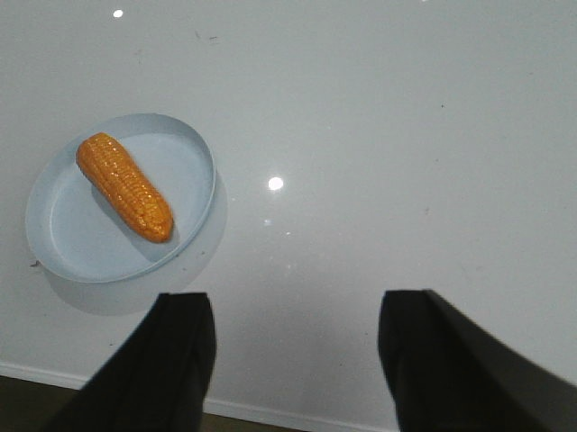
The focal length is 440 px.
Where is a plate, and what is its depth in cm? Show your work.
Position in the image: (77, 234)
Edges: (33, 252), (208, 147)
Apparent span = √((208 - 33)² + (252 - 147)²) = 204 px
Real span ≈ 18.3 cm
Depth = focal length × real span / apparent span = 440 × 18.3 / 204 = 39.5 cm
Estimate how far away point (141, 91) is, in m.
0.51
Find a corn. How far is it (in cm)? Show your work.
Position in the image: (103, 159)
Edges: (111, 203), (144, 175)
Apparent span = √((144 - 111)² + (203 - 175)²) = 43 px
Real span ≈ 3.8 cm
Depth = focal length × real span / apparent span = 440 × 3.8 / 43 = 38.9 cm
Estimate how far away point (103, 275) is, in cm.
39.8
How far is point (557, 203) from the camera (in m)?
0.37
